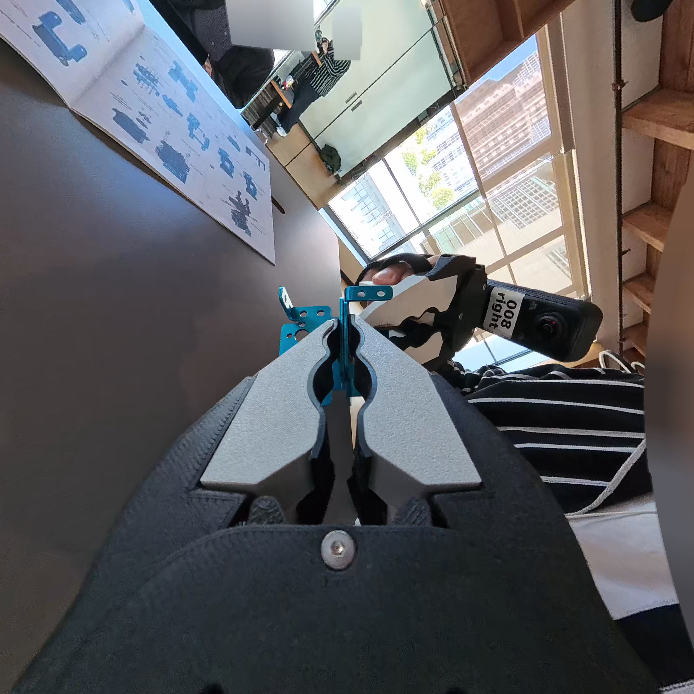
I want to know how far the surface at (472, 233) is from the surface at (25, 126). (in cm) about 439.8 cm
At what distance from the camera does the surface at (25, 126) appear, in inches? about 7.4 in
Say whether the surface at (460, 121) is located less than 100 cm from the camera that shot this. no
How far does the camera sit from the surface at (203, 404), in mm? about 203 mm
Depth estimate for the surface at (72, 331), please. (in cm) about 15.7 cm
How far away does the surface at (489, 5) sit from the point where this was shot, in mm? about 2202 mm
